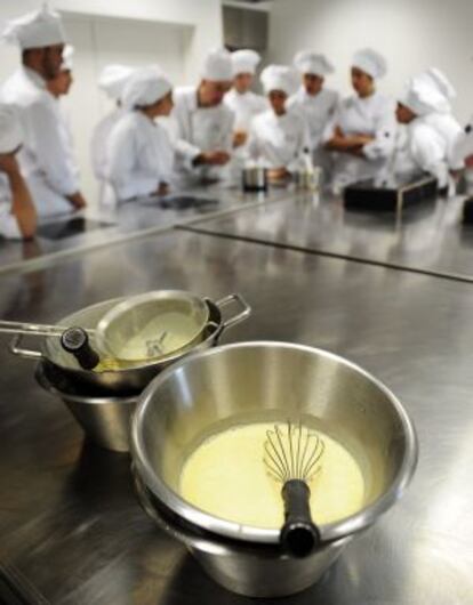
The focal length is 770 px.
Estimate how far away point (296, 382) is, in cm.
100.6
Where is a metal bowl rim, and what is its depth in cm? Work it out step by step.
Position in the image: (256, 532)
Endpoints: (130, 448), (414, 468)
Apparent span = √((414 - 130)² + (468 - 448)²) = 285 px
Physical span ≈ 28.4 cm
Depth = focal length · physical span / apparent span = 770 · 28.4 / 285 = 76.7 cm
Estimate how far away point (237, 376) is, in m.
1.014
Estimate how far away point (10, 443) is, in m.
1.127
